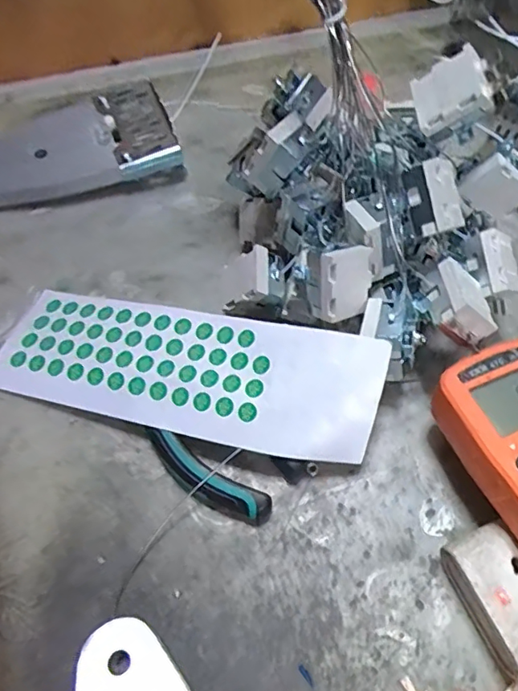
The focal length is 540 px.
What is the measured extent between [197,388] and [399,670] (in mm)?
171

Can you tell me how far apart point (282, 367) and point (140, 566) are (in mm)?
122

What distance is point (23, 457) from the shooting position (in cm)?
30.7

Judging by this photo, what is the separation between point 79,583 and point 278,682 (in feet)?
0.351

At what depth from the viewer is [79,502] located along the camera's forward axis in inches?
11.42

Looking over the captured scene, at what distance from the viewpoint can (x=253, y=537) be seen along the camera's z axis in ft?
0.916

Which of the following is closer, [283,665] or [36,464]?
[283,665]

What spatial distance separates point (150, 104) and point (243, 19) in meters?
0.148

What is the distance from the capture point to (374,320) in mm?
278

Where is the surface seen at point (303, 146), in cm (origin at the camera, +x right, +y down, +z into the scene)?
(2.5, -10.7, 29.3)

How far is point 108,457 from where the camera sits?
30.2 centimetres

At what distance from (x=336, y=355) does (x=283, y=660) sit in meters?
0.149

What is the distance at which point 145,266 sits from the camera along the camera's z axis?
37.5 centimetres

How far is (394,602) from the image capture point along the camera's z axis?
260 mm

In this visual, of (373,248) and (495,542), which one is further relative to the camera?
(373,248)

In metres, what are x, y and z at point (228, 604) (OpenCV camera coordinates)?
(-0.014, 0.128, 0.263)

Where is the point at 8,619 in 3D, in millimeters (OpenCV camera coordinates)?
(-118, 131, 266)

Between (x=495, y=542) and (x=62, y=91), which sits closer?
(x=495, y=542)

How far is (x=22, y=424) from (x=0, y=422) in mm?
14

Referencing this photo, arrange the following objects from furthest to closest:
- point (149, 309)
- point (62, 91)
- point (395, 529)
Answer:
point (62, 91)
point (149, 309)
point (395, 529)

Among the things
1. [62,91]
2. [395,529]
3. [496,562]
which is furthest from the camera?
[62,91]

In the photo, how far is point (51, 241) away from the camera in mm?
380

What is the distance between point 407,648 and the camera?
249 millimetres
